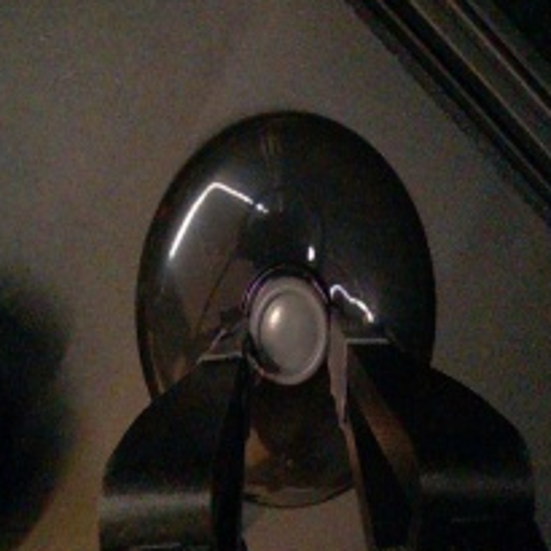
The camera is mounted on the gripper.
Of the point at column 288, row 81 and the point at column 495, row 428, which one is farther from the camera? the point at column 288, row 81
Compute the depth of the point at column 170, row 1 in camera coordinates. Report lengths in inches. 7 inches
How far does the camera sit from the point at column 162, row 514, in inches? 3 inches
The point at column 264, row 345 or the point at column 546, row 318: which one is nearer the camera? the point at column 264, row 345
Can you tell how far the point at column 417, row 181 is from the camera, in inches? 8 inches
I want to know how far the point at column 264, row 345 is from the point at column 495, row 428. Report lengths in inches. 3 inches
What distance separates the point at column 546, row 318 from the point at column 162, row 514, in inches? 8 inches
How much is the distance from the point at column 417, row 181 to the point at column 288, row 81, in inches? 3 inches
